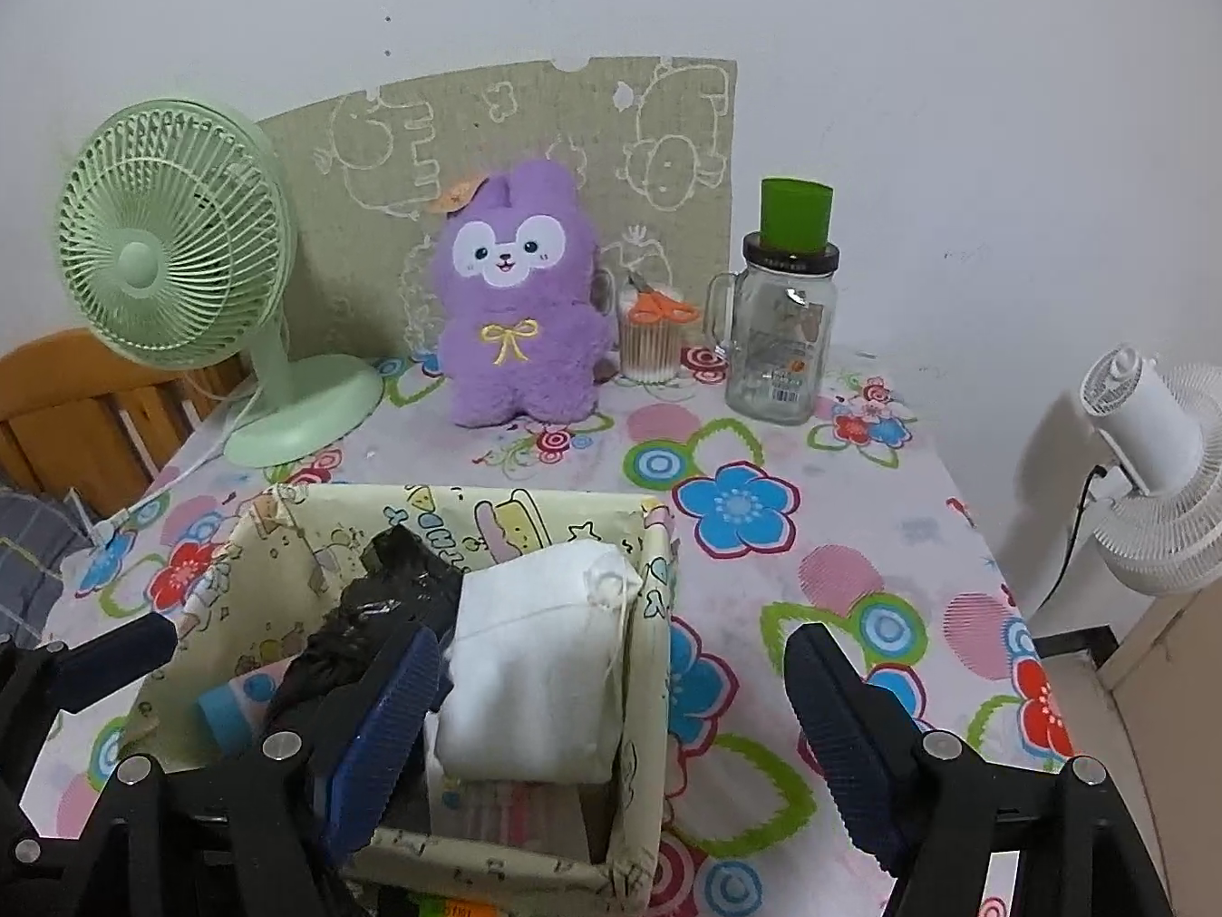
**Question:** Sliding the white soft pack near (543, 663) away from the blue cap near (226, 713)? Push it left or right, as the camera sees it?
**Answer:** right

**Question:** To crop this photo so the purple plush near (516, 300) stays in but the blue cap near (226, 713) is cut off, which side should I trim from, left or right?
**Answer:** left

